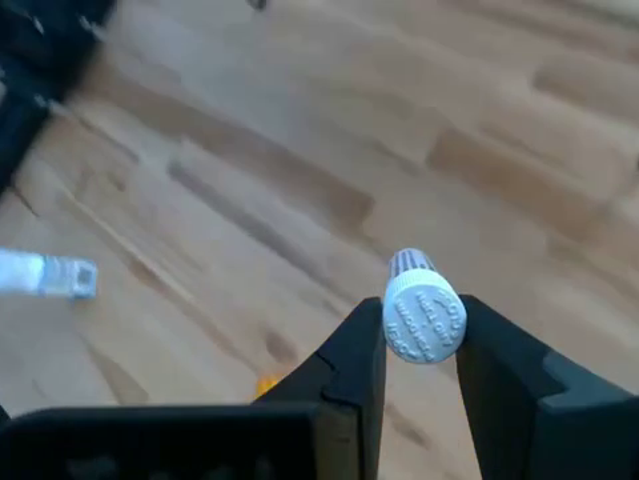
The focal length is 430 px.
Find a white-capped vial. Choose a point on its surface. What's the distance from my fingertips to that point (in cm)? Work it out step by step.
Where the fingertips would meet: pixel (422, 316), depth ≈ 10.9 cm
White-capped vial: pixel (425, 320), depth ≈ 9.5 cm
Ahead = object depth − fingertip depth = 9.5 − 10.9 = -1.4 cm
Right of the fingertips ≈ -0.1 cm
Down from the fingertips ≈ -0.1 cm
Total distance = √(ahead² + right² + down²) = √((-1.4)² + (-0.1)² + (-0.1)²) = 1.4 cm
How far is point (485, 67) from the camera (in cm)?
35.4
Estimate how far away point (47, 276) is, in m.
0.41
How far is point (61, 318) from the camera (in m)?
0.46
